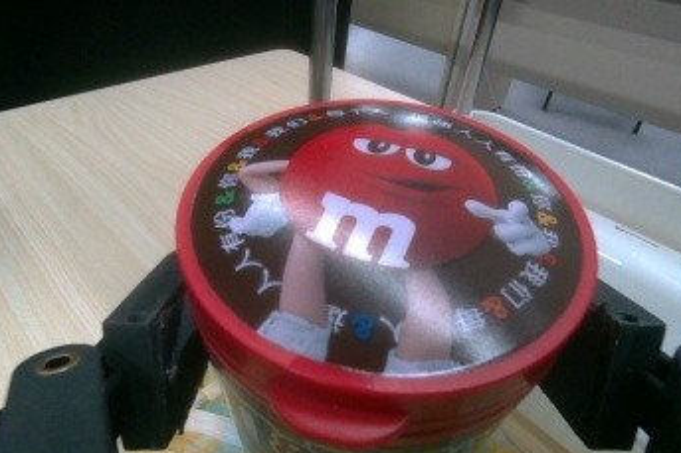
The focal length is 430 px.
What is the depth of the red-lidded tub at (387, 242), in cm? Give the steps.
Actual span ≈ 5.8 cm
Opposite edges: (189, 287), (592, 287)
Span in the image = 592 - 189 = 403 px
Distance = focal length * actual span / span in the image = 430 * 5.8 / 403 = 6.2 cm
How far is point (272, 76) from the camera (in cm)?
60.1
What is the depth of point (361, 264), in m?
0.06
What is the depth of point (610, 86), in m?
1.58
